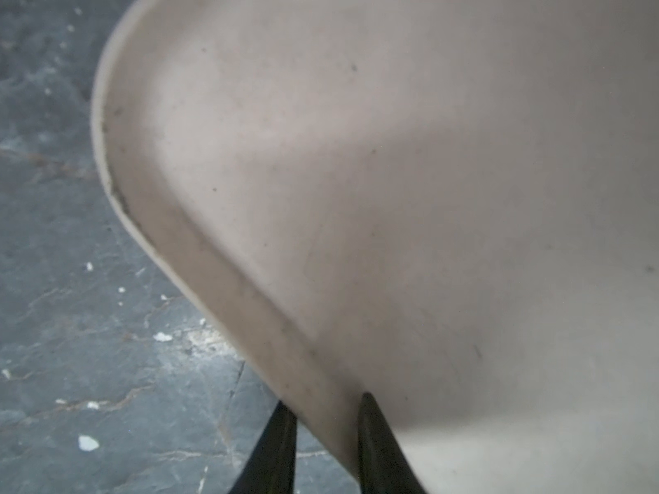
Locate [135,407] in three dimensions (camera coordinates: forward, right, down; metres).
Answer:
(0.098, -0.069, 0.054)

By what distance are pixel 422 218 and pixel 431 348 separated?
41 millimetres

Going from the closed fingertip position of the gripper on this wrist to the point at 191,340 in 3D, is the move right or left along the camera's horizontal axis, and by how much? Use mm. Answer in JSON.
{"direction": "left", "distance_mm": 44}

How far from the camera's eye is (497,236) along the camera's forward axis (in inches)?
3.24

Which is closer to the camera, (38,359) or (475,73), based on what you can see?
(475,73)

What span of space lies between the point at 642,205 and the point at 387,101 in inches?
3.18

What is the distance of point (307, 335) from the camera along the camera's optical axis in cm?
9.2

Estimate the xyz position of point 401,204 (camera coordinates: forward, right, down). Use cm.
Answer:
(8.0, 2.0, -1.1)

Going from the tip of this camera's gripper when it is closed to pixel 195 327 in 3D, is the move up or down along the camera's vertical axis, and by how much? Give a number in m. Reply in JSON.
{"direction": "up", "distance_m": 0.026}

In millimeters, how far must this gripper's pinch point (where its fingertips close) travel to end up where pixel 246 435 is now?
31

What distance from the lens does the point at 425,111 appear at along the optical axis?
73 mm

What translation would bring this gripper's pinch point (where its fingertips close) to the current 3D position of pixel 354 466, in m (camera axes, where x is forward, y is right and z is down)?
(-0.011, 0.009, 0.011)

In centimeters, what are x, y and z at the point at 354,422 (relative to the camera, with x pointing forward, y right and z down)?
(9.1, 0.8, 5.4)

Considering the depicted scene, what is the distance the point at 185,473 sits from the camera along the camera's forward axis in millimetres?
104

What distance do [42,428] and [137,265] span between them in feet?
0.247

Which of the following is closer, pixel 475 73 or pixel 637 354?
pixel 475 73

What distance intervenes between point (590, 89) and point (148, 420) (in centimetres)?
16.8

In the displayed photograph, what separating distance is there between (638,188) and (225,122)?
11.8 cm

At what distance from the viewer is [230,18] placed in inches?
2.67

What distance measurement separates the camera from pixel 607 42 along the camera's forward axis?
0.072m

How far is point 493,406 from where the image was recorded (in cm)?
9.5

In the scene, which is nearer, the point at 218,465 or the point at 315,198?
the point at 315,198

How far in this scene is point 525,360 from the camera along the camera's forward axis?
92mm

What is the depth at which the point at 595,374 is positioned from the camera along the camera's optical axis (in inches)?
3.68
